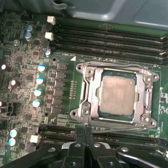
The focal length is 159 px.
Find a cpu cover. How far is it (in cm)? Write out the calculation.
Pixel: (145, 97)
Opposite edges: (80, 93), (151, 100)
Apparent span = √((151 − 80)² + (100 − 93)²) = 71 px
Physical span ≈ 8.3 cm
Distance = focal length × physical span ÷ apparent span = 159 × 8.3 ÷ 71 = 18.6 cm
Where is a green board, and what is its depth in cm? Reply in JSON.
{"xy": [66, 48], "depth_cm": 19.4}
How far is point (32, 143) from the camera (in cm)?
16.7
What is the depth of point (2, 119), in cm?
18.2
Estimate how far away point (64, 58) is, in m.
0.194
